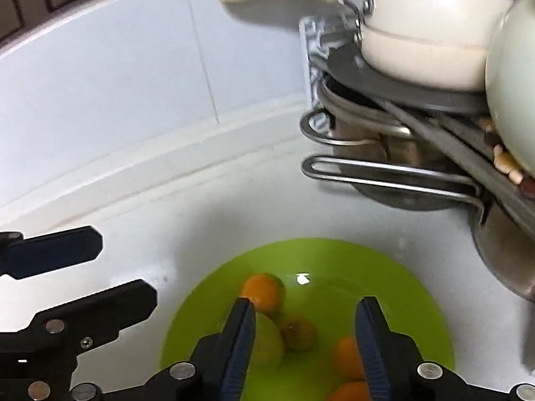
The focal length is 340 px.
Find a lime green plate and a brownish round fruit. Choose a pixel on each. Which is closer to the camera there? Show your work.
Lime green plate: pixel (407, 280), depth ~ 26.6 cm
Brownish round fruit: pixel (299, 332), depth ~ 23.4 cm
Comparison: 23.4 < 26.6
Closer: brownish round fruit
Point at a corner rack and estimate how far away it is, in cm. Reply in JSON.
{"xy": [411, 106], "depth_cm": 25.0}
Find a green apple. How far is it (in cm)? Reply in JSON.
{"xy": [268, 339], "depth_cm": 21.6}
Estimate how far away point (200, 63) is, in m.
0.362
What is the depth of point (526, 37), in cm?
13.1
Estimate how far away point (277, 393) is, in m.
0.224
